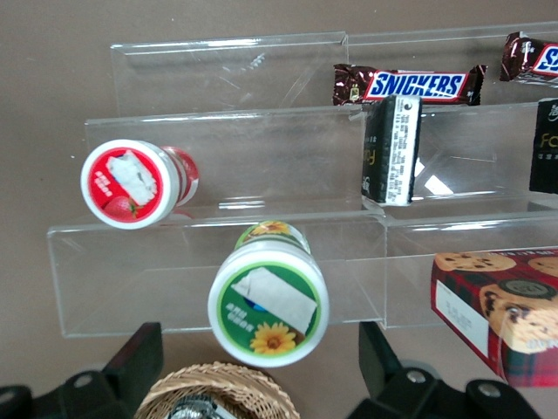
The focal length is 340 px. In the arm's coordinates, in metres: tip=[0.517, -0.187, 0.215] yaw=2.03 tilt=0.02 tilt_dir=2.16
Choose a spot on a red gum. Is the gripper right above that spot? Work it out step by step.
Red gum: pixel (130, 183)
Spot straight below the gripper: (261, 325)
Offset right in the image ≈ -0.078 m
Offset up in the image ≈ 0.065 m
Image right, in the arm's axes = (cos(yaw), sin(yaw)) = (cos(2.03), sin(2.03)) = (-0.443, 0.896)
Image up, in the arm's axes = (-sin(yaw), cos(yaw)) = (-0.896, -0.443)
Move = offset right * image right + offset up * image up = -0.078 * (-0.443, 0.896) + 0.065 * (-0.896, -0.443) = (-0.024, -0.099) m
New position = tip + move = (0.517, -0.187) + (-0.024, -0.099) = (0.493, -0.286) m
Distance to move = sqrt((-0.024)^2 + (-0.099)^2) = 0.102 m
Lined up (within 0.02 m)? 0.102 >= 0.02, so no
